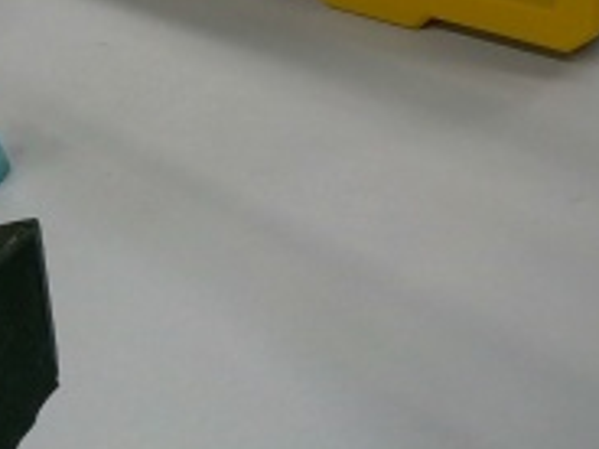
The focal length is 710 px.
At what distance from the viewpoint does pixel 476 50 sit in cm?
27.1

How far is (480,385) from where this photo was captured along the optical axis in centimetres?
17.1

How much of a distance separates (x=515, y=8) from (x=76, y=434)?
19.7 centimetres

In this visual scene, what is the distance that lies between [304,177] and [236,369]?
0.075 metres

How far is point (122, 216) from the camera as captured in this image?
24.1 cm

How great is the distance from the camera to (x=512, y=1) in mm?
247

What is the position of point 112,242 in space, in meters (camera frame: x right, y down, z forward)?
(-0.060, 0.006, 0.232)

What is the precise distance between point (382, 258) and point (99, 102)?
15.1 centimetres

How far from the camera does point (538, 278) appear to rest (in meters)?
0.190

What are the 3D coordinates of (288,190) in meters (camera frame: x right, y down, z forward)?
(-0.003, -0.011, 0.234)

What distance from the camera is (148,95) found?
0.956 ft

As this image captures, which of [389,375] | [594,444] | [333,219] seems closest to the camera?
[594,444]

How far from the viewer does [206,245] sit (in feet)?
0.731

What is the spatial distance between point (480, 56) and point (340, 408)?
6.11 inches

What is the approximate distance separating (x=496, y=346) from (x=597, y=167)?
0.075 metres

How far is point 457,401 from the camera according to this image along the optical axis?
0.169 metres

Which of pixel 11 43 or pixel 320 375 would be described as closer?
pixel 320 375

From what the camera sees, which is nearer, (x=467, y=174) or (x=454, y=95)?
(x=467, y=174)

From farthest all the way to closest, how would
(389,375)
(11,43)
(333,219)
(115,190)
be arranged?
(11,43) > (115,190) > (333,219) > (389,375)

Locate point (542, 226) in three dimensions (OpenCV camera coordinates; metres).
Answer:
(0.070, 0.000, 0.202)

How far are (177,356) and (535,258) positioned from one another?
0.335 ft

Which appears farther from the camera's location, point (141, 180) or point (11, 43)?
point (11, 43)

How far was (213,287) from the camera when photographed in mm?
210
